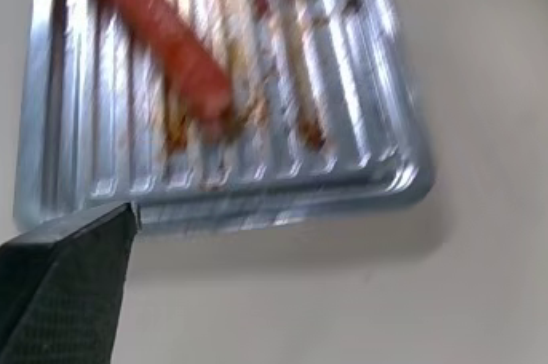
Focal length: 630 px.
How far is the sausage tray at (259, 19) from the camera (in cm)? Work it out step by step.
True size ≈ 14.6 cm
Edges: (30, 25), (396, 17)
Size in the image = √((396 − 30)² + (25 − 17)²) = 366 px
Distance = focal length × true size / size in the image = 630 × 14.6 / 366 = 25.1 cm
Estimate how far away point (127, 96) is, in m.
0.23
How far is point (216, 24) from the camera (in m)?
0.26
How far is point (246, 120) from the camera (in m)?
0.24
